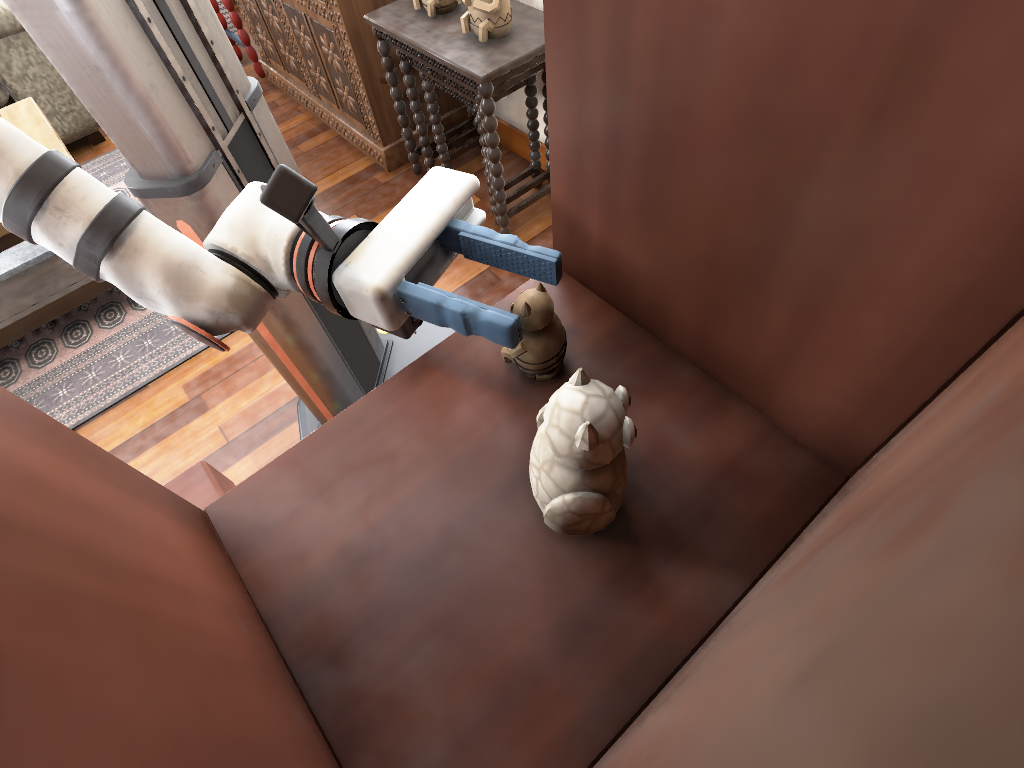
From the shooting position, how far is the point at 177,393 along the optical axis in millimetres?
1583

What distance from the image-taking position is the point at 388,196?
2008 millimetres

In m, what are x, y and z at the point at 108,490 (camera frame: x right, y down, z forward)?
(-0.188, 0.050, 0.249)

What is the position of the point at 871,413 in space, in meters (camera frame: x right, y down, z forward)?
(0.187, 0.015, 0.278)

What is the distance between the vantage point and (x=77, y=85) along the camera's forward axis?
55.3 cm

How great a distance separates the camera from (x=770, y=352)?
12.15 inches

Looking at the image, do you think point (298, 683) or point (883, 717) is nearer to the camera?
point (883, 717)

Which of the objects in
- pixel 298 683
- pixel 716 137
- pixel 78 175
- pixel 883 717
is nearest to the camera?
pixel 883 717

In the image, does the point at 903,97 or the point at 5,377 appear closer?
the point at 903,97

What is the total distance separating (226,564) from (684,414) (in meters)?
0.300

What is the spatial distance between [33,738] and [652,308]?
35.1 cm

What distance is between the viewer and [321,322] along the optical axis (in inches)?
37.42

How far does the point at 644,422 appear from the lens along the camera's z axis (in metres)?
0.353

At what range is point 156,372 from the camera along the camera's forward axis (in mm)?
1625

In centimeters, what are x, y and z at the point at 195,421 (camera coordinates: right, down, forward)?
(-90.0, 10.7, 152.0)

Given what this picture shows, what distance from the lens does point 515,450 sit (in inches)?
13.81

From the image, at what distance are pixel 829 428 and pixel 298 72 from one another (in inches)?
101.57

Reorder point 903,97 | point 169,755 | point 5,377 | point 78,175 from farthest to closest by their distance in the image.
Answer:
point 5,377 > point 78,175 > point 903,97 > point 169,755

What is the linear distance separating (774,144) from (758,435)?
0.589 feet

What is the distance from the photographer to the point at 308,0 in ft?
5.774

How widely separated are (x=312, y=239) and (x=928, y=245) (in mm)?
331

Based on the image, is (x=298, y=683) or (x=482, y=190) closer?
(x=298, y=683)

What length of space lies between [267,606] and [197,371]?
5.092ft
